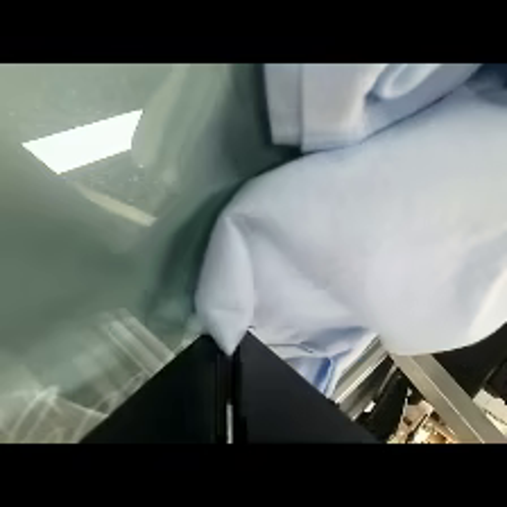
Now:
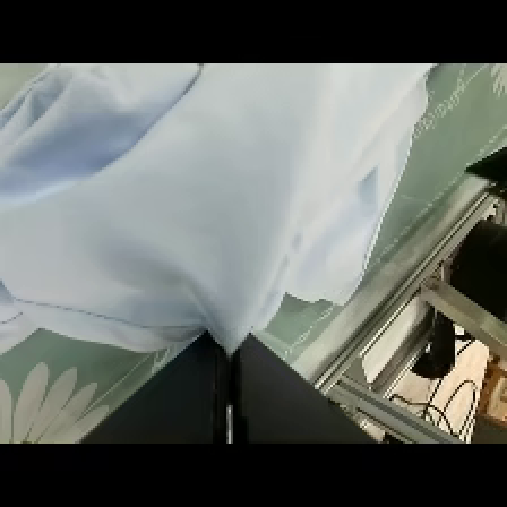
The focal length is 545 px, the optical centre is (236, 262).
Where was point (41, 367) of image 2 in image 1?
out of view
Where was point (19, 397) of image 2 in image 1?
out of view
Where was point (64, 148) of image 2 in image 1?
out of view
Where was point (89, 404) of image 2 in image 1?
out of view
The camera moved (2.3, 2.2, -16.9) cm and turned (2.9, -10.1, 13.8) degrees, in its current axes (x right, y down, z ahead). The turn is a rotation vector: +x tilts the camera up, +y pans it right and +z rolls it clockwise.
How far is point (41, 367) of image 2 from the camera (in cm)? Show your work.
Match in image 1: out of view, so can't triangulate
Depth ≈ 26.1 cm
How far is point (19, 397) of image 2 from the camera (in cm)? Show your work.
Match in image 1: out of view, so can't triangulate
Depth ≈ 25.7 cm
